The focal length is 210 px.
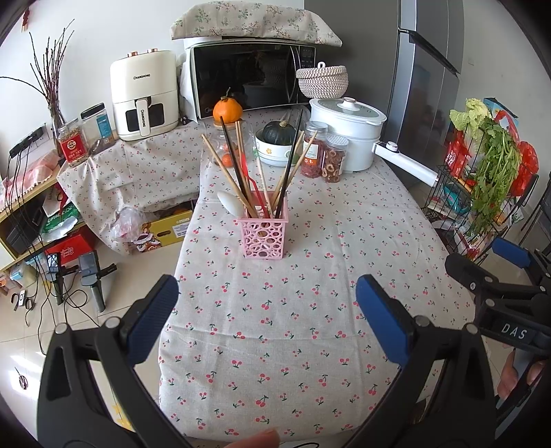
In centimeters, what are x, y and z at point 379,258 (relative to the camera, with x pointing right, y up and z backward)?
(22.4, -8.1, -37.0)

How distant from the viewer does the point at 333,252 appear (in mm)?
384

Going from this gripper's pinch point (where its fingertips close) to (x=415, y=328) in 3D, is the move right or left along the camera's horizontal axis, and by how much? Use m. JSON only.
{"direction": "right", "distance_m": 0.059}

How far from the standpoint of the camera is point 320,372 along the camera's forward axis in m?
0.23

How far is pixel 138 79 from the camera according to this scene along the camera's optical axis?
44.4 centimetres

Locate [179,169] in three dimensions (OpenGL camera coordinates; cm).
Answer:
(-30.1, 16.5, -68.1)

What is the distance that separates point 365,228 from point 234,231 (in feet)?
0.93

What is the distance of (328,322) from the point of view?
0.933 ft

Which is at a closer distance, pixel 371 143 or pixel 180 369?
pixel 180 369

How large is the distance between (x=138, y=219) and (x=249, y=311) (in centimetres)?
51.5

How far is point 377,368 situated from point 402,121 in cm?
75.2

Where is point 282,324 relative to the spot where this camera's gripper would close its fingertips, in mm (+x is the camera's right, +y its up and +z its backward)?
(25, -124, -156)

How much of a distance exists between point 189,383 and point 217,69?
731 mm

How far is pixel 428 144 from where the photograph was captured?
2.816ft

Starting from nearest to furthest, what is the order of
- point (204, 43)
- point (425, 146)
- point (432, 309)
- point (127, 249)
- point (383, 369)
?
1. point (383, 369)
2. point (432, 309)
3. point (204, 43)
4. point (127, 249)
5. point (425, 146)

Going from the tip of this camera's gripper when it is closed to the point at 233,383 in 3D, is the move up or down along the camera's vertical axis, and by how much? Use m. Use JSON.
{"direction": "down", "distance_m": 0.184}

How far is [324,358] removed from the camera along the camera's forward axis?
241 mm

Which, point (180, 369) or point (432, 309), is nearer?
point (180, 369)

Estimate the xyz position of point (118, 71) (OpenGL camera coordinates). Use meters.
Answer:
(-0.445, 0.439, -0.405)

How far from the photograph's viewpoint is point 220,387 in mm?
207

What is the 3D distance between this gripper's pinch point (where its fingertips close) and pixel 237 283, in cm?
22.5

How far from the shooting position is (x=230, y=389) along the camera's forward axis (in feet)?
0.67

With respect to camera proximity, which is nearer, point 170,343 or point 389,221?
point 170,343

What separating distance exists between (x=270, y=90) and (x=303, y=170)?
335mm

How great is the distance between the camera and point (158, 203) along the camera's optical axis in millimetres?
679

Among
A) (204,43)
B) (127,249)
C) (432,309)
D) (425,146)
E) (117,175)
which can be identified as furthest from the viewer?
(425,146)

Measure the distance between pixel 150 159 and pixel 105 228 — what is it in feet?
1.09
